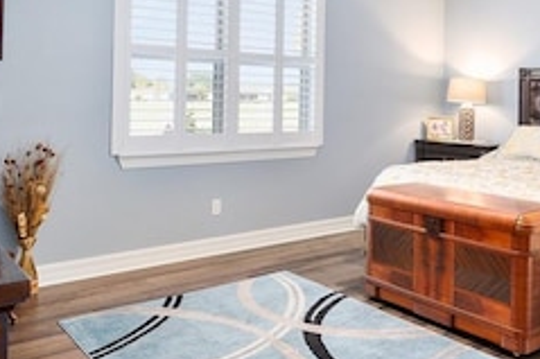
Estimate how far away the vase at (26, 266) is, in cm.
335.5
